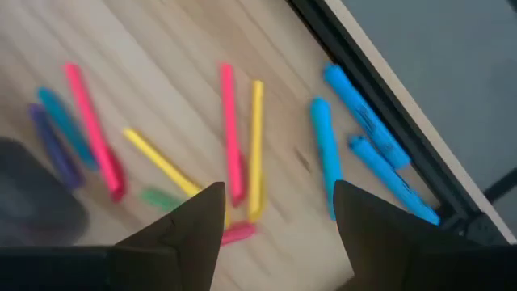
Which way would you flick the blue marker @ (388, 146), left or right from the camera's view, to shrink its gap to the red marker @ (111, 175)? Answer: Left
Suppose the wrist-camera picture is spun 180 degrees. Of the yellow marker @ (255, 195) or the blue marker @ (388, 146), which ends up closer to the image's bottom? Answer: The blue marker
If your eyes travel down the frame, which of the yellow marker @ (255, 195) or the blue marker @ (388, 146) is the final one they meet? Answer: The yellow marker
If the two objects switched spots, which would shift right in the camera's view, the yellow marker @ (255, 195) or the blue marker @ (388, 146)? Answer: The yellow marker
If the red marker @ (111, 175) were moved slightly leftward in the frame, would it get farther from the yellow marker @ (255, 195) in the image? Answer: Yes
